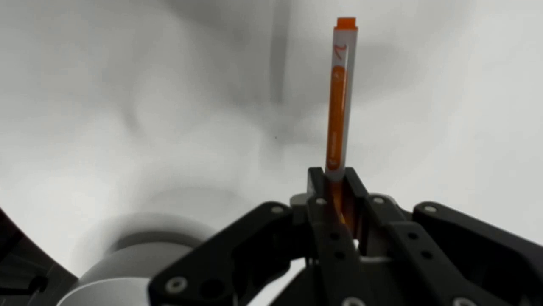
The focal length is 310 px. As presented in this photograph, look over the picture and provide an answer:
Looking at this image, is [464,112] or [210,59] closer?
[210,59]

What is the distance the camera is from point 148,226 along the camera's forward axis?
0.300m

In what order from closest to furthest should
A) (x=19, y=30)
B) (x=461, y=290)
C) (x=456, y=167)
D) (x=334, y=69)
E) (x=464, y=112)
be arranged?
(x=461, y=290), (x=334, y=69), (x=19, y=30), (x=464, y=112), (x=456, y=167)

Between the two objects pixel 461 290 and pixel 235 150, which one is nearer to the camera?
pixel 461 290

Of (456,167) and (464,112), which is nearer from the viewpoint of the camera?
(464,112)

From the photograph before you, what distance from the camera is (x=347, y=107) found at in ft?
0.478

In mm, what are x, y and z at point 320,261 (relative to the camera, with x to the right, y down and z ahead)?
(13, 30, 86)

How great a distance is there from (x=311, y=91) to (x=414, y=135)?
0.313 feet

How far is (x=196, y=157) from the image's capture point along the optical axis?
26.3cm

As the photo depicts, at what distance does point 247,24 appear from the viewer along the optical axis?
21.1cm

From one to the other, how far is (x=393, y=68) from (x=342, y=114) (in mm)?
109

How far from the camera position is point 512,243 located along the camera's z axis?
0.329 feet

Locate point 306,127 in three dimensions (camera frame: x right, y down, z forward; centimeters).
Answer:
(2.6, -2.1, 25.1)

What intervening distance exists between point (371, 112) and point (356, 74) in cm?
3.4

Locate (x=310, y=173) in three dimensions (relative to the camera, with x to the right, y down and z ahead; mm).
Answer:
(19, 10, 161)

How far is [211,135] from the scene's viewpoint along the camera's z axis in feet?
0.831

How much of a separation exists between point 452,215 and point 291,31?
155 mm

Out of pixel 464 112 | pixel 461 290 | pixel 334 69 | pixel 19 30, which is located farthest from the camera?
pixel 464 112

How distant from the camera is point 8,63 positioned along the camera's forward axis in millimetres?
219

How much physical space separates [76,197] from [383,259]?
277 mm

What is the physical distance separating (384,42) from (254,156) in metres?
0.131

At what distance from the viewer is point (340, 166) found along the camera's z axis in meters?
0.156

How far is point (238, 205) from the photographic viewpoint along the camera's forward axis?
29.0 centimetres
